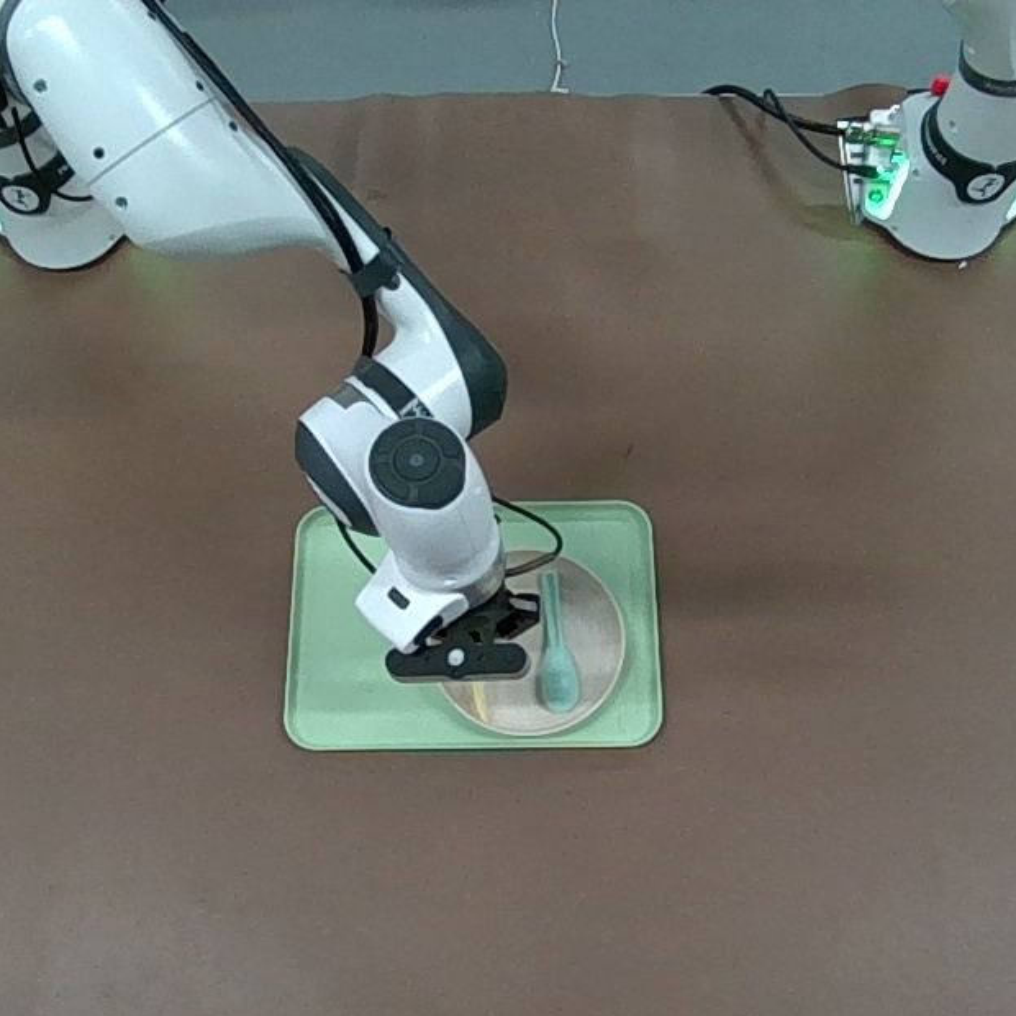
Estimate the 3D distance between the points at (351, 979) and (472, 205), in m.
0.895
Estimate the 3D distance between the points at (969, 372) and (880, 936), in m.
0.639
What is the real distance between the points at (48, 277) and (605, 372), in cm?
68.1
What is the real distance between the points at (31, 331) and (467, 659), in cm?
74.1
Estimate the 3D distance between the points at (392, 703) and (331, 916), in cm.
21.5
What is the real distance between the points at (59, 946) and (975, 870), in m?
0.879
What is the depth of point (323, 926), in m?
1.031
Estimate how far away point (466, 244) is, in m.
1.297
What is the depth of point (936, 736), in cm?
108.3
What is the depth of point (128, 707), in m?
1.116
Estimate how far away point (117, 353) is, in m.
1.266
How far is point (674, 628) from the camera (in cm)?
112.7
